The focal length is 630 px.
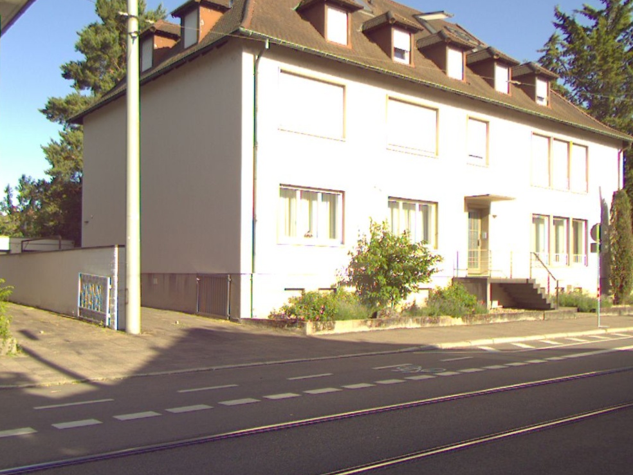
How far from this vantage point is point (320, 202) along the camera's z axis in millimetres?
19824

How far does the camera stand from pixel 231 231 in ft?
56.0

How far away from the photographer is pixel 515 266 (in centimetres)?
2612

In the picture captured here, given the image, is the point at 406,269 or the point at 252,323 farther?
the point at 406,269

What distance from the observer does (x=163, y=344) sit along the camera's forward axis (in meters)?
12.4

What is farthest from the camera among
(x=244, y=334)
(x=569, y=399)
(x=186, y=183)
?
(x=186, y=183)

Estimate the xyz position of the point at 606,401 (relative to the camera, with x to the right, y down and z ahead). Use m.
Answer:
(3.38, 1.87, 8.02)

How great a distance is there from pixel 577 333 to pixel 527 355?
631 cm

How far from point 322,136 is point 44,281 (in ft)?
30.2

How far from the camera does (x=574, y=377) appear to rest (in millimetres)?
9685

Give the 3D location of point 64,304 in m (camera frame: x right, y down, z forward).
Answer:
(-6.86, 1.74, 16.40)

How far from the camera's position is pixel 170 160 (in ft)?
64.1

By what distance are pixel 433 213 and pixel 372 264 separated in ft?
11.9

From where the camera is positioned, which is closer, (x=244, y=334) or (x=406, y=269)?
(x=244, y=334)

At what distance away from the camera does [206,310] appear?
58.5ft

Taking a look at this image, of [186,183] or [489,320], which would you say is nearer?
[186,183]

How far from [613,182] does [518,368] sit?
22406mm

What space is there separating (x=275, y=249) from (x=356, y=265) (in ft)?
10.9

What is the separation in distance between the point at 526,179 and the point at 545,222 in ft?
7.00

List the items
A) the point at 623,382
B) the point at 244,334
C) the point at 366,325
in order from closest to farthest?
the point at 623,382, the point at 244,334, the point at 366,325

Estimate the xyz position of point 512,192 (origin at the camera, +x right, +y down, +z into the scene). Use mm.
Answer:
(7452, -1651, 26153)

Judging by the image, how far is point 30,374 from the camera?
29.9 feet

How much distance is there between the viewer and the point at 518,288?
82.3ft
